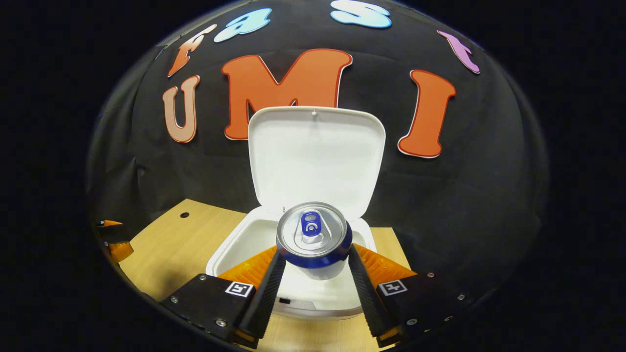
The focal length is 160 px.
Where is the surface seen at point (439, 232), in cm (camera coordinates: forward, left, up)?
(45.0, -50.7, -23.9)

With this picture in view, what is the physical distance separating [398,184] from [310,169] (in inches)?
13.36

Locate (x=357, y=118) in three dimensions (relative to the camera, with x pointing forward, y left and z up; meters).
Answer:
(0.178, -0.055, 0.089)

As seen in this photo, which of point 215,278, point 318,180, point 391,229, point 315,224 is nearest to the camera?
point 215,278

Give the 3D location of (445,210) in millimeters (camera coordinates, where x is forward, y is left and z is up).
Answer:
(439, -511, -132)

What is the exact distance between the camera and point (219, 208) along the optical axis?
0.647 meters

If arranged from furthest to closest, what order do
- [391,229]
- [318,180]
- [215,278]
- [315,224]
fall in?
1. [391,229]
2. [318,180]
3. [315,224]
4. [215,278]

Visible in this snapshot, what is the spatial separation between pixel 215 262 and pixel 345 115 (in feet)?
0.866

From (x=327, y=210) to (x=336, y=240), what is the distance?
27 mm

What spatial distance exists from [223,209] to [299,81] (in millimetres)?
672

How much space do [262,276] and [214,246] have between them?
0.492m

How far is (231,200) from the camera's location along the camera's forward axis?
23.19 inches

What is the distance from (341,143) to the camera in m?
0.202

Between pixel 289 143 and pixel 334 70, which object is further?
pixel 334 70

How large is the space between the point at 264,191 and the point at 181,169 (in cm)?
60.6

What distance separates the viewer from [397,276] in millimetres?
73

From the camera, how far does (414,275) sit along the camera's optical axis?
6.2 cm

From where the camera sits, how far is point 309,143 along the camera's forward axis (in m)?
0.208

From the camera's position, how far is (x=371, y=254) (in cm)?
11.2

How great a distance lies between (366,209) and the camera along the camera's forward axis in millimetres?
251

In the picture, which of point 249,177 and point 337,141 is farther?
point 249,177

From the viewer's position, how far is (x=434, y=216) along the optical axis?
0.469 metres
